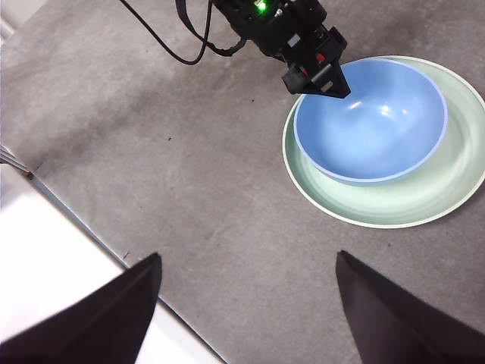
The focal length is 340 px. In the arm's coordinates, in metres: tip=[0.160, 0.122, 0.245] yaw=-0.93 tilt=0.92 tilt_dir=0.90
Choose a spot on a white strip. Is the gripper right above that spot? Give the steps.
White strip: pixel (53, 250)
Spot straight below the gripper: (326, 328)
Gap right in the image ~ -0.324 m
Gap up in the image ~ 0.096 m
Image right, in the arm's axes = (cos(yaw), sin(yaw)) = (cos(-0.93), sin(-0.93)) = (0.598, -0.802)
Image up, in the arm's axes = (-sin(yaw), cos(yaw)) = (0.802, 0.598)
Move = gap right * image right + gap up * image up = -0.324 * (0.598, -0.802) + 0.096 * (0.802, 0.598) = (-0.117, 0.317) m
Target = tip + move = (0.160, 0.122) + (-0.117, 0.317) = (0.043, 0.439) m
Length of the move = sqrt((-0.117)**2 + 0.317**2) = 0.338 m
Lined up (within 0.02 m)? 0.338 >= 0.02, so no
